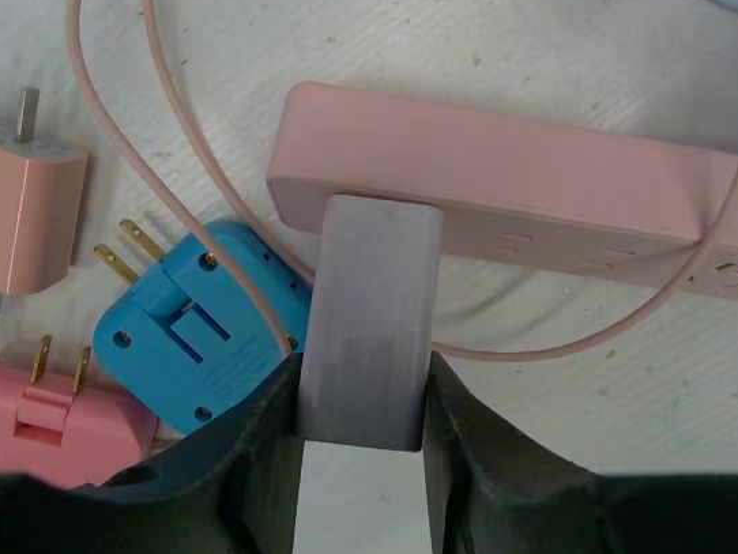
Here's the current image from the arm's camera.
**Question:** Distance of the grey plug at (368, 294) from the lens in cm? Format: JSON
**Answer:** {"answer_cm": 12.0}

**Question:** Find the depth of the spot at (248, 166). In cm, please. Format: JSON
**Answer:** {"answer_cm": 17.0}

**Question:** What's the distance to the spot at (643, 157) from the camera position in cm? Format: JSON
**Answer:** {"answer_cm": 12.6}

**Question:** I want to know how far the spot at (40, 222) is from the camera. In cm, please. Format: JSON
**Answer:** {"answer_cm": 15.3}

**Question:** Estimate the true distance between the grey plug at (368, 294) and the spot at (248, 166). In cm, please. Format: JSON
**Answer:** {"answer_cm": 7.4}

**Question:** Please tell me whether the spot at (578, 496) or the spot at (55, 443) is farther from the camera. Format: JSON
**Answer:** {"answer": "spot at (55, 443)"}

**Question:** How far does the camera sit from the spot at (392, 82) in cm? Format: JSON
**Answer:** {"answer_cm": 16.0}

